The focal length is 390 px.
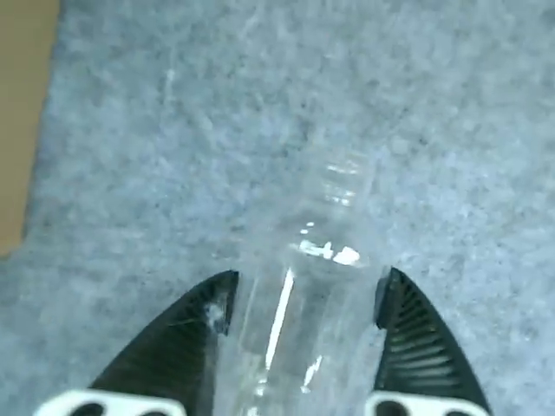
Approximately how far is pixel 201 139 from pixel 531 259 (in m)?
0.119

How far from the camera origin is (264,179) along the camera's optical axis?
0.413 feet

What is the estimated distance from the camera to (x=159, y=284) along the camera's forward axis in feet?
0.443

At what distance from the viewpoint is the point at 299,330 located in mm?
135

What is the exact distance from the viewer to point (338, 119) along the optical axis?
121 mm

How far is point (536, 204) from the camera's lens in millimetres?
131

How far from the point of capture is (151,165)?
0.124m

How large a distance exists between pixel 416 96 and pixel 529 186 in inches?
1.94

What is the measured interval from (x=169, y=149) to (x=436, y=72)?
3.35 inches

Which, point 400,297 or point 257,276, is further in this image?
point 257,276

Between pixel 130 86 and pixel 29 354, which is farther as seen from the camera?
pixel 29 354

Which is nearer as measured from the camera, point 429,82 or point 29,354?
point 429,82

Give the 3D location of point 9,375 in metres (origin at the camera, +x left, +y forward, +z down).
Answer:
(0.102, 0.143, 0.062)

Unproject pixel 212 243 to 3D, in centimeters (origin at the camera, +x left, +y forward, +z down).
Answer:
(2.5, 13.1, 1.2)

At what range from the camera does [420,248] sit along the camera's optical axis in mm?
134

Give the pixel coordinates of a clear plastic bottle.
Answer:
[334,209]

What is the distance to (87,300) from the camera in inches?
5.34

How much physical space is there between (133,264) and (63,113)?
0.052 m
